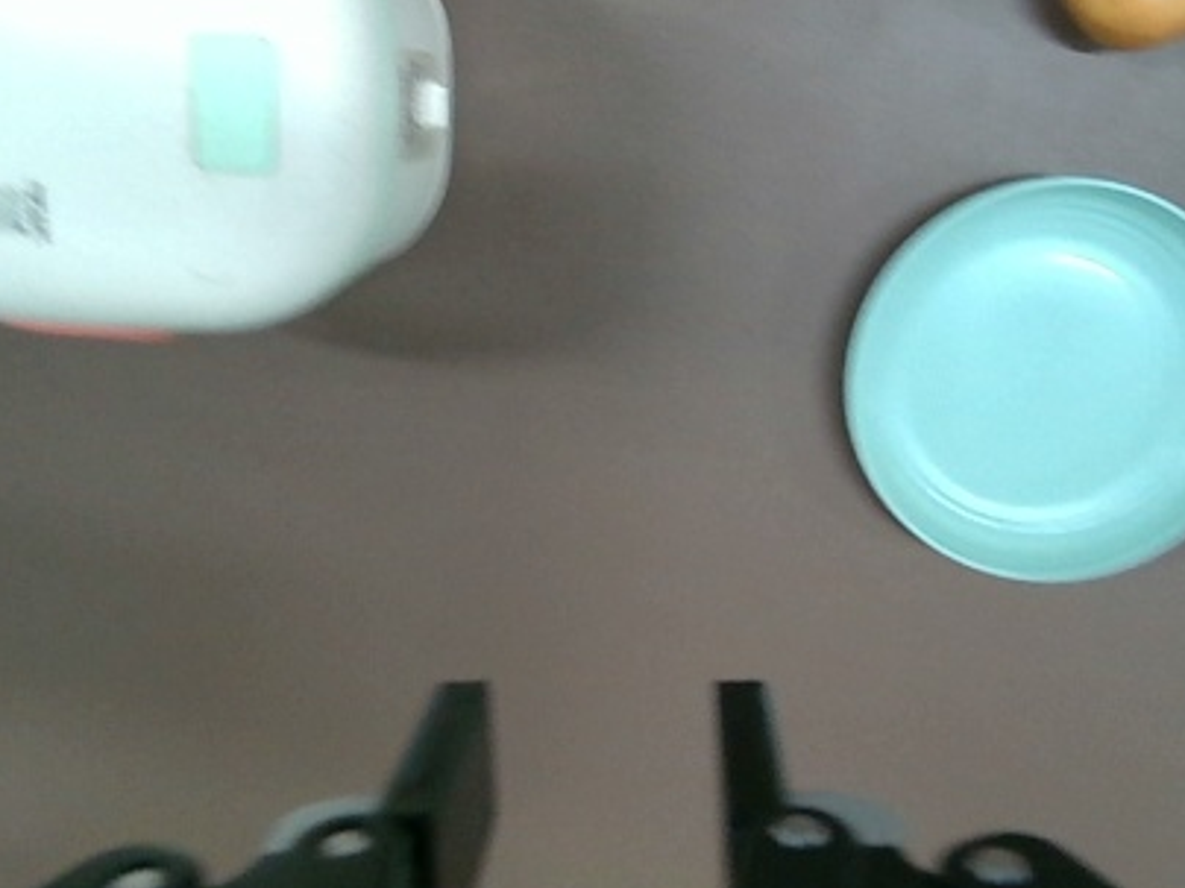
Quick one: is the pale green rectangular button under 6.9 centimetres wide? Reply YES or NO.
YES

what length is the pale green rectangular button
Approximately 4.4 centimetres

How far off is the mint-green plate from whoever took this picture?
Approximately 55.1 centimetres

Quick check: how far is the mint-green plate @ x=1063, y=353 from the pale green rectangular button @ x=230, y=65?
Approximately 39.3 centimetres

What's the z-distance of the pale green rectangular button from the camera?
Approximately 36.2 centimetres

